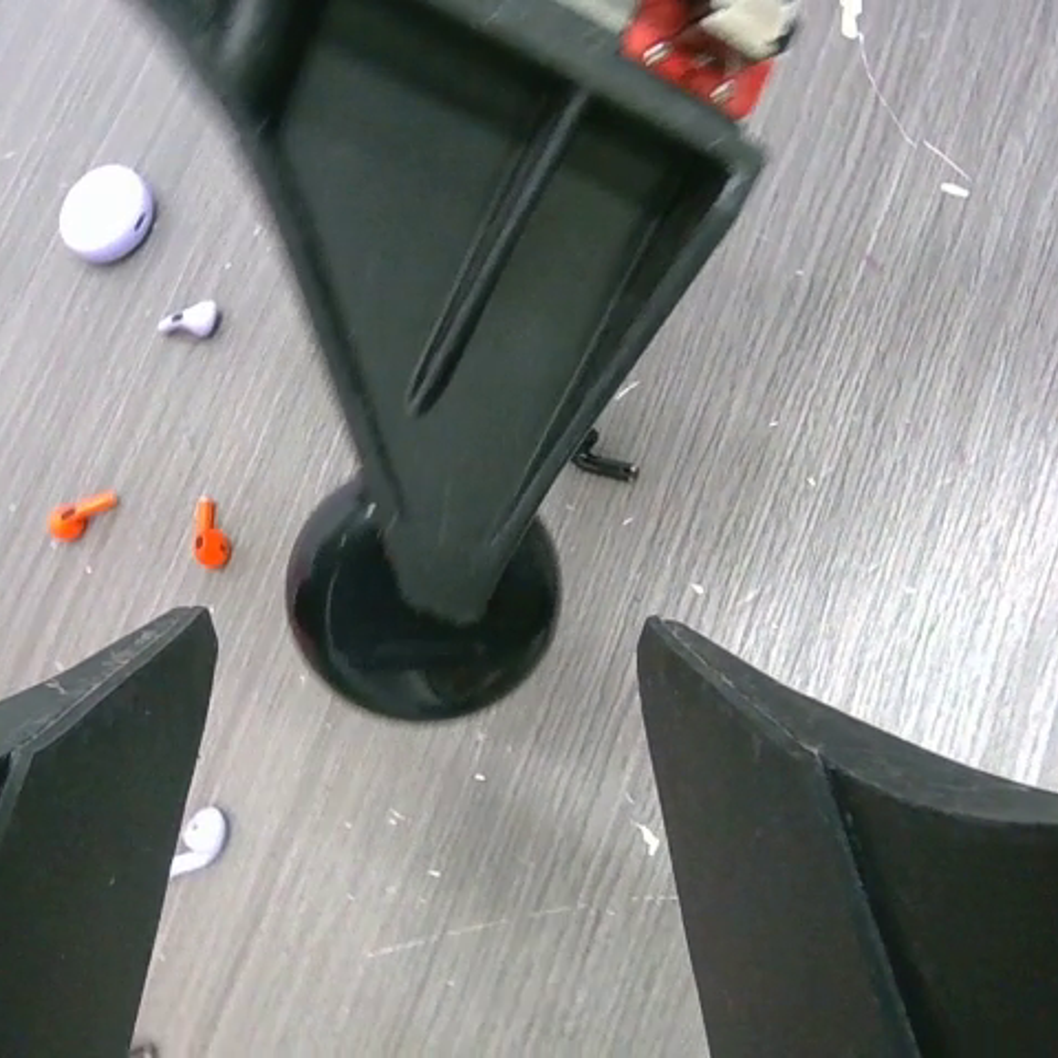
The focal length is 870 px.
the white scrap/the case farther from lens - the white scrap
camera range to the lilac disc - 41.3 cm
the lilac disc grasp width - 5.1 cm
the lilac disc near (104, 217) → the case near (391, 673) length - 35.1 cm
